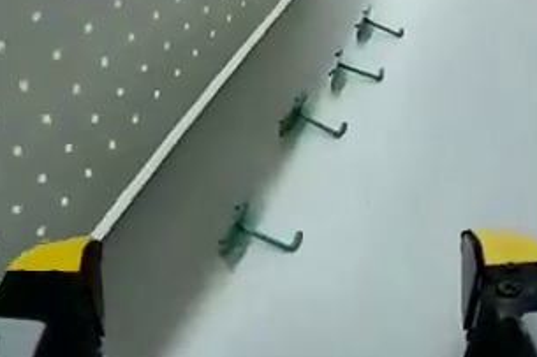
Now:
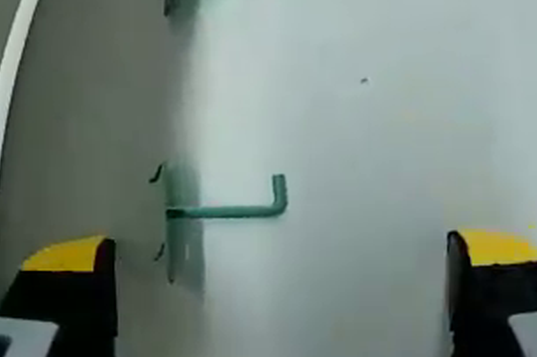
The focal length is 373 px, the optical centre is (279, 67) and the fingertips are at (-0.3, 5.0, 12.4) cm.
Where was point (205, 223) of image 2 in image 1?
[253, 239]
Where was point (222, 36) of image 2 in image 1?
[305, 158]
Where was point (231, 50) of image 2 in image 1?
[307, 166]
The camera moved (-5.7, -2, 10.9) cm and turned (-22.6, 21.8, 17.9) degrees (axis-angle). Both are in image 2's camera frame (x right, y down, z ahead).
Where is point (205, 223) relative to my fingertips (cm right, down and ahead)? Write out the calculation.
Match in image 1: (253, 239)
Lens distortion: too large to triangulate
Depth ≈ 12.2 cm
Right of the camera ≈ -2.6 cm
Down from the camera ≈ 5.5 cm
Offset = (right, down, depth) − fingertips = (-2.6, 5.5, 12.2) − (-0.3, 5.0, 12.4) = (-2.3, 0.5, -0.2) cm
Between the fingers? maybe
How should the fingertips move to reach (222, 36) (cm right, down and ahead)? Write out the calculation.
Match in image 1: (305, 158)
Lens distortion: small
Corrected for the turn = (305, 158) rotated by (22.6, -21.8, -17.9) degrees = (165, 20)
Shift in x = 165 − 222 = -57 px
Pixels from centre = 165 − 279 = -114 px
Depth = (focal length × move right − pixels from centre × move ahead) / shift = (373 × (-5.7) − (-114) × 10.9) / (-57) = (-2126.1 − (-1242.6)) / (-57) = -883.5 / (-57) = 15.5 cm
Right of the camera = (x − centre x) × depth / focal length = (222 − 279) × 15.5 / 373 = -2.4 cm
Down from the camera = (y − centre y) × depth / focal length = (36 − 67) × 15.5 / 373 = -1.3 cm
Offset = (right, down, depth) − fingertips = (-2.4, -1.3, 15.5) − (-0.3, 5.0, 12.4) = (-2.1, -6.3, 3.1) cm
Between the fingers? no
